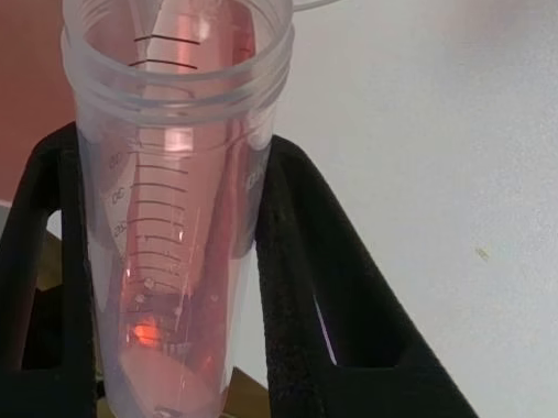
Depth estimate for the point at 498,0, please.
0.222 m

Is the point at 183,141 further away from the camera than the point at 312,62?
No

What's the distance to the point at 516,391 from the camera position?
0.316 m

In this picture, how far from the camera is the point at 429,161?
0.265 m

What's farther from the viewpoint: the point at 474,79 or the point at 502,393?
The point at 502,393

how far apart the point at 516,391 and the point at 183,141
0.254 m

